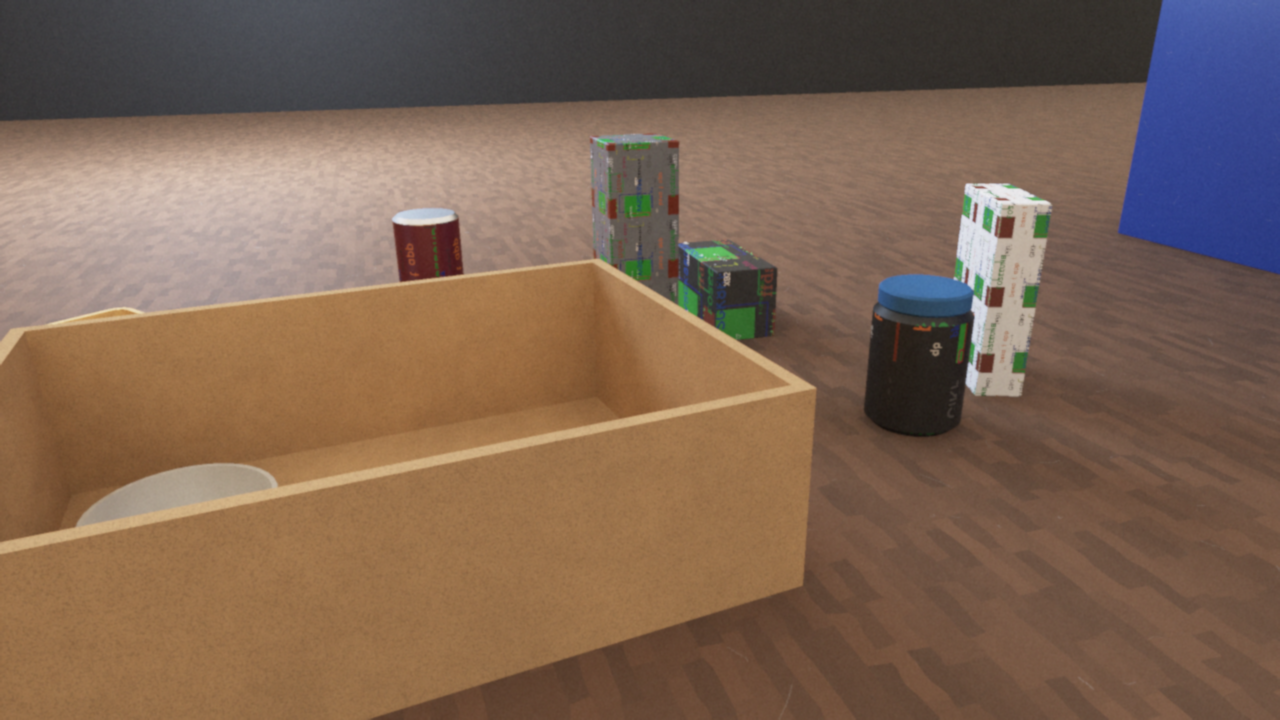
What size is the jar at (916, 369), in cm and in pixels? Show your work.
Physical size ~ 12.2 cm
Endpoints: (908, 435), (928, 275)
Apparent size = sqrt((928 - 908)**2 + (435 - 275)**2) = 161 px
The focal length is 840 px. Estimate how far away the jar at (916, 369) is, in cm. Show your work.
Depth = focal length * physical size / apparent size = 840 * 12.2 / 161 = 63.7 cm
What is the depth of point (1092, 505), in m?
0.55
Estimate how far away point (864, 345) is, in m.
0.84
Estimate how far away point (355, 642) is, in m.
0.37
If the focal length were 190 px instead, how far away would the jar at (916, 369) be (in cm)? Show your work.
Depth = focal length * physical size / apparent size = 190 * 12.2 / 161 = 14.4 cm
